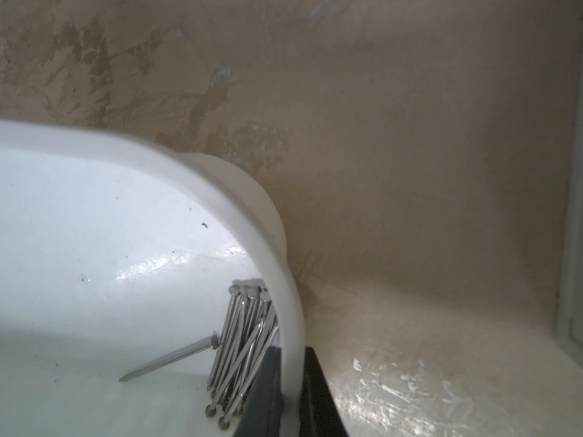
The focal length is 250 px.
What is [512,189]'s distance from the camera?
0.347 ft

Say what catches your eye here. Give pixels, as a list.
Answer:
- box (206, 178)

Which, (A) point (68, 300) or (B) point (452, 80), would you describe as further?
(A) point (68, 300)

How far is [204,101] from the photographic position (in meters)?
0.167

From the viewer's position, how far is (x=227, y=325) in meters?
0.140

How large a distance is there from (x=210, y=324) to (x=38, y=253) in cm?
9.8

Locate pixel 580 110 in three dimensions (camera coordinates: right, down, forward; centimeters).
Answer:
(10.9, -3.8, 9.7)

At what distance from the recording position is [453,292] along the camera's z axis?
0.115 metres

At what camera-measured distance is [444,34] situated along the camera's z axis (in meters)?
0.114

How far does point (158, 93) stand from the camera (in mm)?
183

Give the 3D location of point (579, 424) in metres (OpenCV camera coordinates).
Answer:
(0.112, 0.075, 0.099)

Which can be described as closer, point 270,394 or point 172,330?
point 270,394

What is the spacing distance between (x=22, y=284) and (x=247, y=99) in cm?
16.4

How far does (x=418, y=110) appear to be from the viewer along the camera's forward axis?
0.388ft

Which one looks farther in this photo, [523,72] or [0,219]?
[0,219]

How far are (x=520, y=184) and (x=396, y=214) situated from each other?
4.8 centimetres

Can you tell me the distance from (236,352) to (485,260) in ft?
0.428

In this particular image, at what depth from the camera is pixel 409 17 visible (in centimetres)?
11.9
